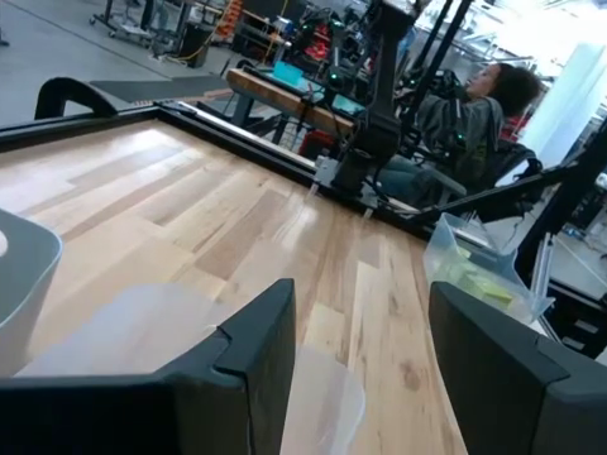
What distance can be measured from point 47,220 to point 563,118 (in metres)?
4.773

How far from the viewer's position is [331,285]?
480 mm

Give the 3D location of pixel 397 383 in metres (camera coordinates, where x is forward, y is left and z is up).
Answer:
(0.366, -0.086, -0.143)

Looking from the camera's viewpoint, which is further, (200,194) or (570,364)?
(200,194)

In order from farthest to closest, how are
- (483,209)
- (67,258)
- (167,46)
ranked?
(167,46) → (483,209) → (67,258)

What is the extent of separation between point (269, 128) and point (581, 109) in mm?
3632

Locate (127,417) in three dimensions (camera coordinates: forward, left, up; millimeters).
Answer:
(37, 15, -17)

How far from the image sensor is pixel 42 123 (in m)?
0.524

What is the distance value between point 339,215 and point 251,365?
2.082 ft

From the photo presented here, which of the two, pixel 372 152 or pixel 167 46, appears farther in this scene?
pixel 167 46

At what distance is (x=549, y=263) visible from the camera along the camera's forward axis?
27.34 inches

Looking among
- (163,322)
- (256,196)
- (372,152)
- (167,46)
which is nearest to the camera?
(163,322)

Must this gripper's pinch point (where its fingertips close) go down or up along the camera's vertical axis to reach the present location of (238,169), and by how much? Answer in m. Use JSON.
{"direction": "up", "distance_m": 0.116}

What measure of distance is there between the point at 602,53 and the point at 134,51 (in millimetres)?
4797

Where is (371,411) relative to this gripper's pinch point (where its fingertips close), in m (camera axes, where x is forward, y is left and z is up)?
(0.218, -0.036, -0.129)

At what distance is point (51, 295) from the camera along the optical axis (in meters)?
0.312

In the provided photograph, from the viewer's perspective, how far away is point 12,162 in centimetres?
45.0

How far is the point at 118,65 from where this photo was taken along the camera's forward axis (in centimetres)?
408.3

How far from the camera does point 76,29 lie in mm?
4376

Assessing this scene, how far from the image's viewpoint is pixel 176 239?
17.36 inches

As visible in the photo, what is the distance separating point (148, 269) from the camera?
0.380 metres

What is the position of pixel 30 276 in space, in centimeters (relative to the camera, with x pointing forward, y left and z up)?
(24.5, 15.5, -2.8)

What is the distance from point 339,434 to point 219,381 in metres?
0.267

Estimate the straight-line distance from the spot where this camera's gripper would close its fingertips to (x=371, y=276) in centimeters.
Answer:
44.0

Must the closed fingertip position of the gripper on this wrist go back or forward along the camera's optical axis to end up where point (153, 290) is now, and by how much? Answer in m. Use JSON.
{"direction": "forward", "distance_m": 0.126}

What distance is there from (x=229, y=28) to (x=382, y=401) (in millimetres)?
4814

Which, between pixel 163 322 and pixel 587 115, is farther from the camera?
pixel 587 115
